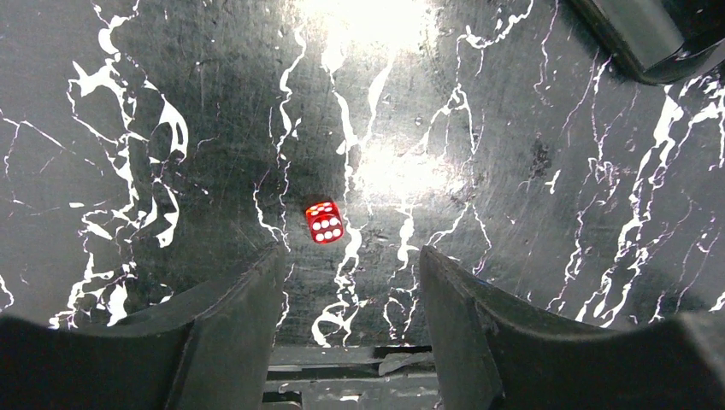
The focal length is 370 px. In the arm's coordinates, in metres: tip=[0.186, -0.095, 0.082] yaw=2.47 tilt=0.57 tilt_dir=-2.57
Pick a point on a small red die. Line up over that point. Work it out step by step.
Small red die: pixel (323, 213)
Where the gripper would land: (330, 206)
Gap right in the image: about -0.004 m
Gap up in the image: about -0.003 m
Image right, in the arm's axes = (cos(yaw), sin(yaw)) = (cos(2.47), sin(2.47)) = (-0.783, 0.622)
Image up, in the arm's axes = (-sin(yaw), cos(yaw)) = (-0.622, -0.783)
Move = gap right * image right + gap up * image up = -0.004 * (-0.783, 0.622) + (-0.003) * (-0.622, -0.783) = (0.005, 0.000) m
Goal = tip + move = (0.186, -0.095) + (0.005, 0.000) = (0.191, -0.095) m
Distance to move = sqrt(0.005^2 + 0.000^2) = 0.005 m
Already lined up (within 0.02 m)? 0.005 < 0.02, so yes
